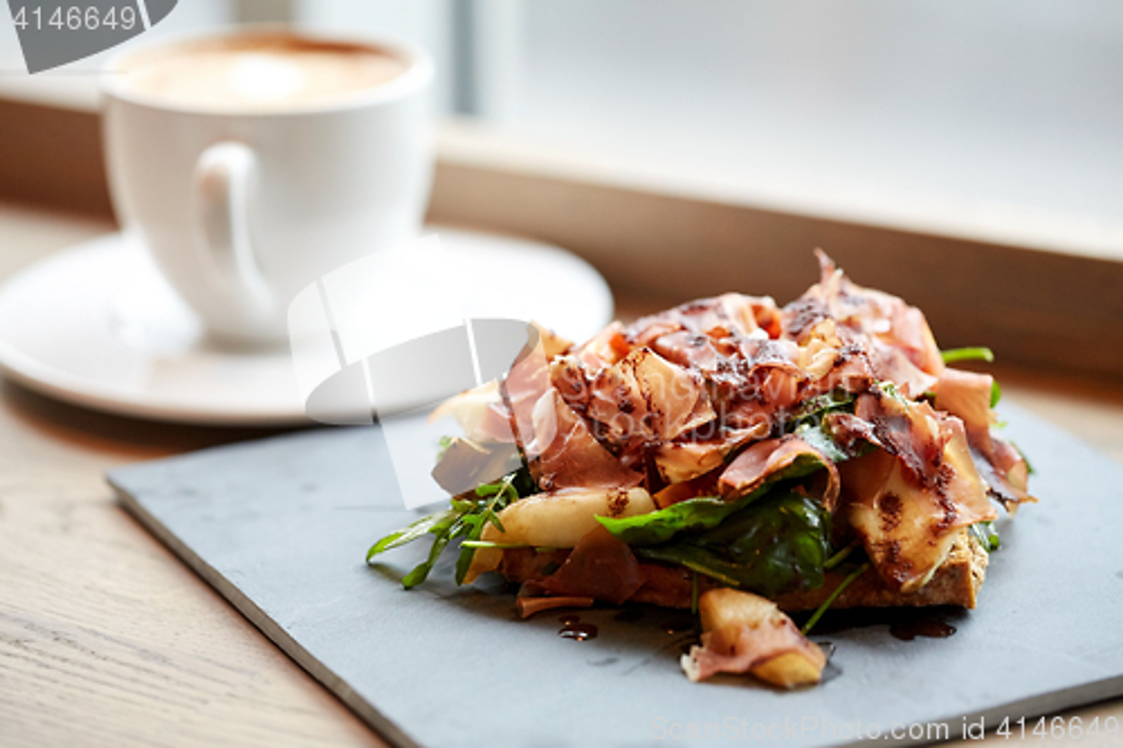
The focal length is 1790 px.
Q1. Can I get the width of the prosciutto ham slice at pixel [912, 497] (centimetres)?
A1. 3.5 cm

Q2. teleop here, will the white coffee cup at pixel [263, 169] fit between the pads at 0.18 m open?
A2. yes

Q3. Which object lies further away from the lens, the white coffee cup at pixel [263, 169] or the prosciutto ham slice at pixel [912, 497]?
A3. the white coffee cup

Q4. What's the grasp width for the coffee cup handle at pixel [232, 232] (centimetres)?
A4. 1.5 cm

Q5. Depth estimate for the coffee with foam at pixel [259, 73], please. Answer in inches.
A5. 22.5 in

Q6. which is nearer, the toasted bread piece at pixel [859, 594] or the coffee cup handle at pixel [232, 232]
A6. the toasted bread piece

